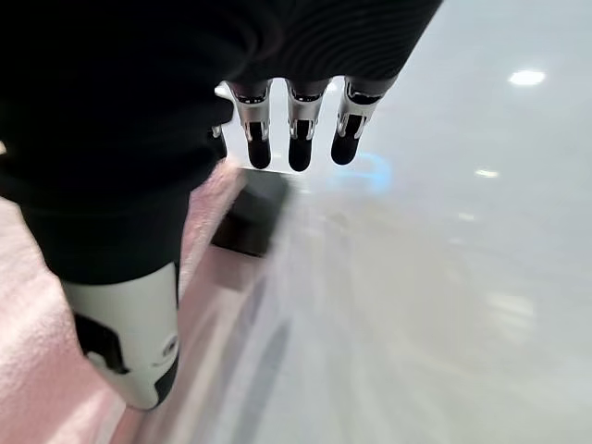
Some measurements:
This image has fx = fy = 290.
How far does the camera sit from pixel (349, 290)?
A. 21 cm
B. 31 cm
Answer: A
Please compare pixel (334, 65) and pixel (353, 290) and say which is nearer to the camera.
A. pixel (353, 290)
B. pixel (334, 65)
Answer: B
Say how far pixel (353, 290) is from pixel (395, 388).
A. 2 cm
B. 6 cm
C. 4 cm
Answer: B
how far pixel (372, 351) from pixel (334, 65)
A. 36 cm
B. 17 cm
Answer: B
what is distance between pixel (349, 290) and pixel (104, 392)
A. 17 cm
B. 32 cm
Answer: A
What is the distance between the camera and pixel (395, 388)?
A. 50 cm
B. 18 cm
C. 30 cm
Answer: B
depth from camera for pixel (471, 373)
A. 17 cm
B. 10 cm
Answer: A
Checking: how far is pixel (372, 351) from my camera right now?
A. 90 cm
B. 54 cm
C. 19 cm
D. 32 cm
Answer: C
